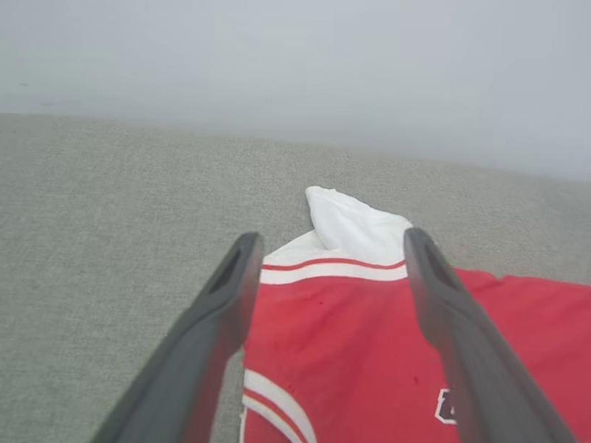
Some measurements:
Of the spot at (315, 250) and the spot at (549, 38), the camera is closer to the spot at (315, 250).
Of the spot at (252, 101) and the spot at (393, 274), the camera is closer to the spot at (393, 274).
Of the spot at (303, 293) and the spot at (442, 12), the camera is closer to the spot at (303, 293).
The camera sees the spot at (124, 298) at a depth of 10 inches.
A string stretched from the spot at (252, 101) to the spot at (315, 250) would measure 14 inches.
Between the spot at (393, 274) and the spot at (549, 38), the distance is 18 inches.
